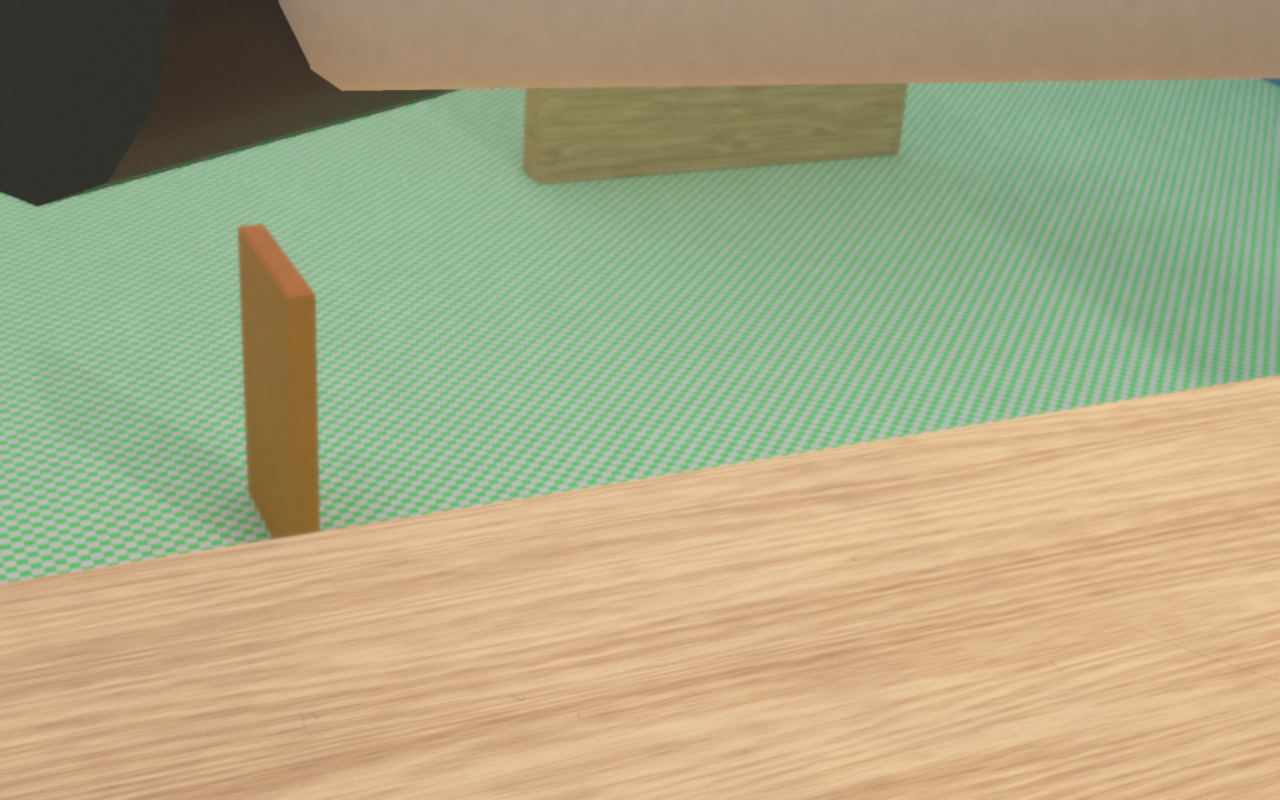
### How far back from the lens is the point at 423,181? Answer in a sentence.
In this image, the depth of the point at 423,181 is roughly 326.8cm.

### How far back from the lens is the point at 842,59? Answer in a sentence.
In this image, the depth of the point at 842,59 is roughly 22.5cm.

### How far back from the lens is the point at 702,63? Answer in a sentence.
In this image, the depth of the point at 702,63 is roughly 23.6cm.

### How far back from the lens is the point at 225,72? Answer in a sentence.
In this image, the depth of the point at 225,72 is roughly 25.3cm.

